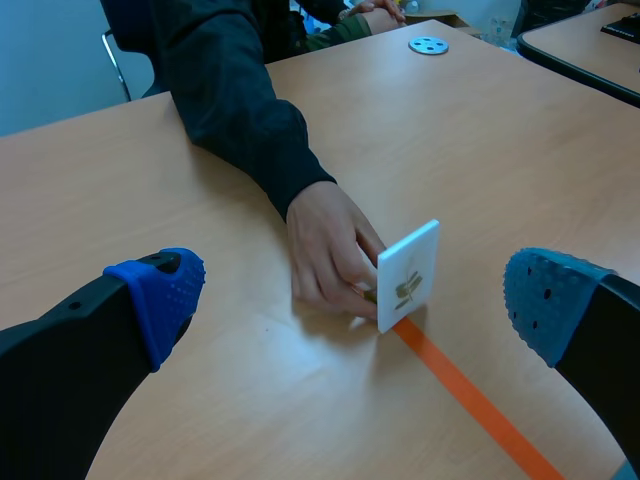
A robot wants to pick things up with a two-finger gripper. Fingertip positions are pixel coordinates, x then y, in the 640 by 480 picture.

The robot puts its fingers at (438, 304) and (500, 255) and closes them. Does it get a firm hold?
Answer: No

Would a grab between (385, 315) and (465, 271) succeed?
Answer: No

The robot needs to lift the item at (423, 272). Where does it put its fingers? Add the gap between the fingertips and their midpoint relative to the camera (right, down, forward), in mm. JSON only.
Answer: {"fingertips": [[375, 245], [440, 284]], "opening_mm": 57, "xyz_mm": [64, 12, 300]}

